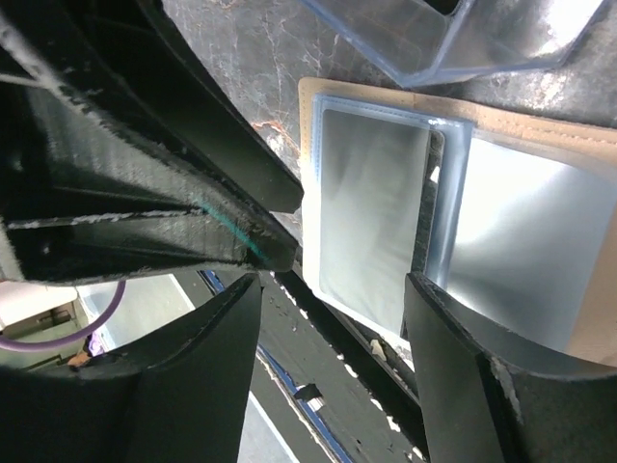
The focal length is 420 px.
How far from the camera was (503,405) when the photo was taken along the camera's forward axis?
6.1cm

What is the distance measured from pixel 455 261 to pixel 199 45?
196 mm

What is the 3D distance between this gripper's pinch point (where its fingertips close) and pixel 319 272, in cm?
5.2

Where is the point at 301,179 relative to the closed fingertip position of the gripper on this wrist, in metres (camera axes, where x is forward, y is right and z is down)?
(0.058, -0.012, -0.043)

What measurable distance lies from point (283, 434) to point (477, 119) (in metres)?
0.252

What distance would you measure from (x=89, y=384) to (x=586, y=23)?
0.425ft

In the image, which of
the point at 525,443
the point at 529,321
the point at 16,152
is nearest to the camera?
the point at 525,443

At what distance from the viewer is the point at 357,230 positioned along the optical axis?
17.7 cm

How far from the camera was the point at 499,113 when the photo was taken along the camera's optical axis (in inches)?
4.87

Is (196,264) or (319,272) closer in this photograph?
(196,264)

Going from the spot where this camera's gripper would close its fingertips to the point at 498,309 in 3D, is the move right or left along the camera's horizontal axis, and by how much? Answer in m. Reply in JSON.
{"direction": "right", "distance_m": 0.057}

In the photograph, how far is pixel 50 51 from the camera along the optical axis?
3.51 inches

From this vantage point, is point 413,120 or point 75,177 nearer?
point 75,177

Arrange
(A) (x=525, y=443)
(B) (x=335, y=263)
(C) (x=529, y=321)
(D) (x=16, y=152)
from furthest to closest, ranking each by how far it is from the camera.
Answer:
(B) (x=335, y=263) → (C) (x=529, y=321) → (D) (x=16, y=152) → (A) (x=525, y=443)

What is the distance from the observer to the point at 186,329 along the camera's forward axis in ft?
0.308

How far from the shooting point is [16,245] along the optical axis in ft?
0.384

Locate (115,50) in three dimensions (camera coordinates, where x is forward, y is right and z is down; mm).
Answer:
(132, -59, -56)

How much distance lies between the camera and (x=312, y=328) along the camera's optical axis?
23.6cm

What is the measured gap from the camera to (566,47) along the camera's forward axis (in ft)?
0.346

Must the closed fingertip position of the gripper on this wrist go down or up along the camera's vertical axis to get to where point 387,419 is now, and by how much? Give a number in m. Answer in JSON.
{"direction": "down", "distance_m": 0.077}

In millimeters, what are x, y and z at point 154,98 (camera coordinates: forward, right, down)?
(141, -51, -44)

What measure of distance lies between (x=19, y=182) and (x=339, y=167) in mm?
110

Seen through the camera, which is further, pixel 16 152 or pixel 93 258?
pixel 93 258

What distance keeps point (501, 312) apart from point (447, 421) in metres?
0.062

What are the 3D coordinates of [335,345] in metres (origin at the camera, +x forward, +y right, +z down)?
(0.226, 0.015, 0.062)

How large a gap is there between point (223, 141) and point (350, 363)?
0.439ft

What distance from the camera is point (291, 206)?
17.0 cm
